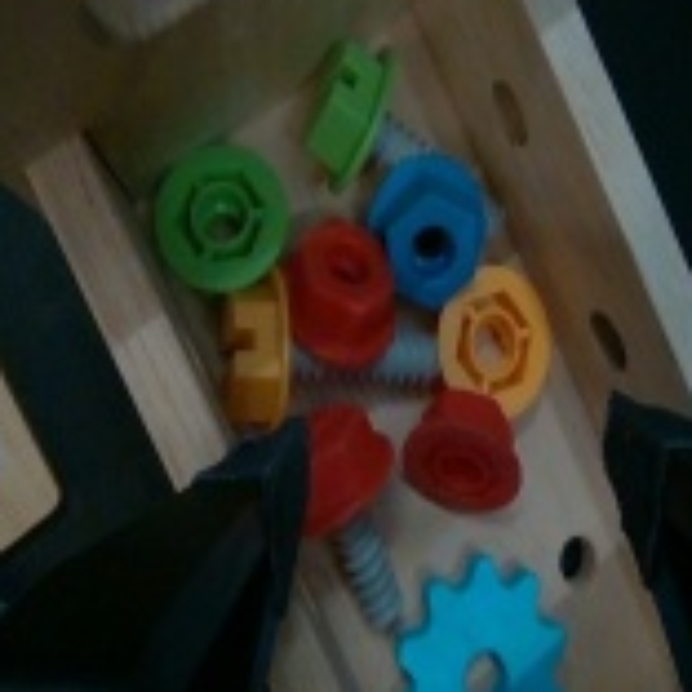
Q1. the depth at the spot at pixel (x=658, y=658)? Use m. Reply in plain English.
A1. 0.204 metres from the camera.

Q2. From the camera, how far is the spot at pixel (x=348, y=343)? Use m. Reply in plain English.
A2. About 0.180 metres.

Q3. How much distance separates the camera from the spot at pixel (x=654, y=667)? Use m. Reply in plain English.
A3. 0.204 metres from the camera.

